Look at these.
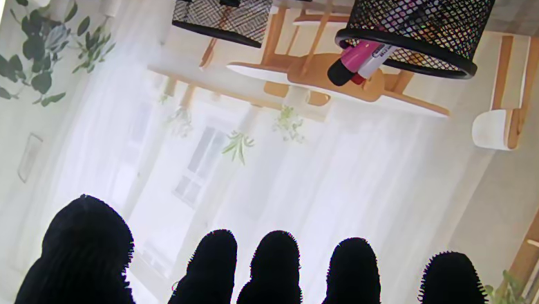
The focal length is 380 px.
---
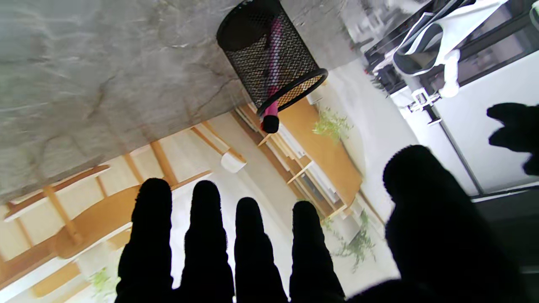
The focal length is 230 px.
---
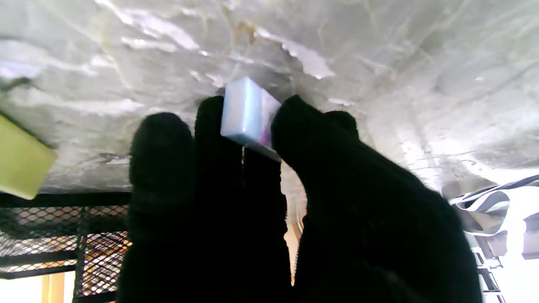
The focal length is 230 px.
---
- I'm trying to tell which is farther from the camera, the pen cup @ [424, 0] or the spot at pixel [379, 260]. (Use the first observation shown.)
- The spot at pixel [379, 260], I'd say.
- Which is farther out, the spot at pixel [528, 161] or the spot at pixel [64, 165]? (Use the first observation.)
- The spot at pixel [64, 165] is deeper.
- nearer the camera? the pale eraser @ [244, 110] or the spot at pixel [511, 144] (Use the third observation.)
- That would be the pale eraser @ [244, 110].
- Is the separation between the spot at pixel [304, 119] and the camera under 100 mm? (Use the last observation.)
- Yes.
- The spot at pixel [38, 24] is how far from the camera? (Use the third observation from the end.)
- It's about 1109 mm away.
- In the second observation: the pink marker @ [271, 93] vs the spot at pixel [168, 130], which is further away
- The spot at pixel [168, 130].
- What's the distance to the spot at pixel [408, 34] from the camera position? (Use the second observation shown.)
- Depth: 1370 mm.
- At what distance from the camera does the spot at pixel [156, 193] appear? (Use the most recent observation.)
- It's 71 mm away.
